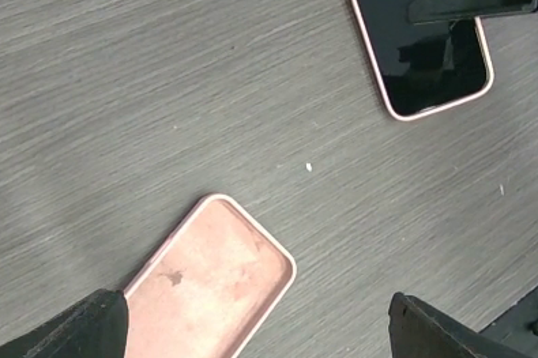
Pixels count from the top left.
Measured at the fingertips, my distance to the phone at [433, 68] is 0.323 metres.
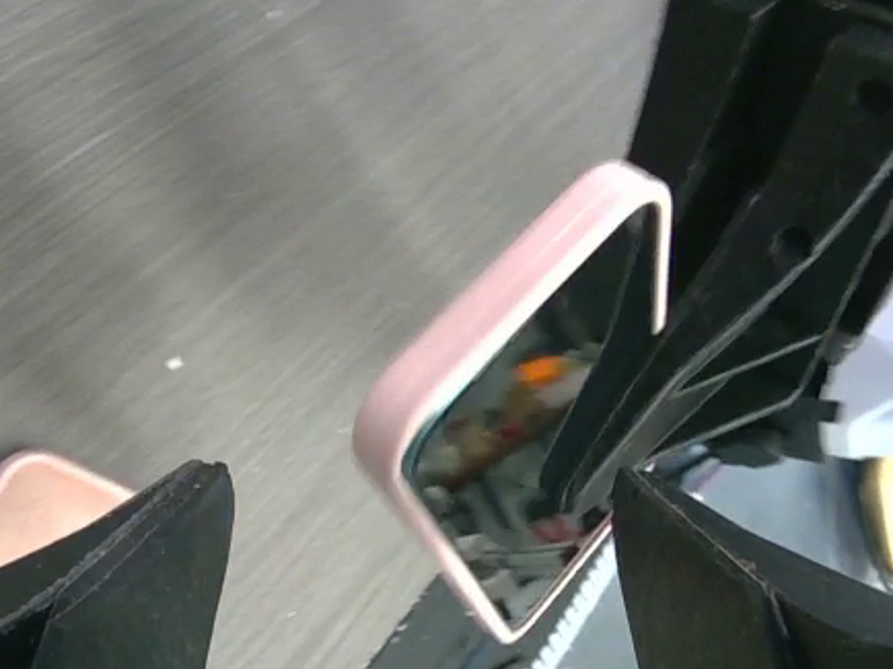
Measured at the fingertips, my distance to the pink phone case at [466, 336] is 0.033 metres.
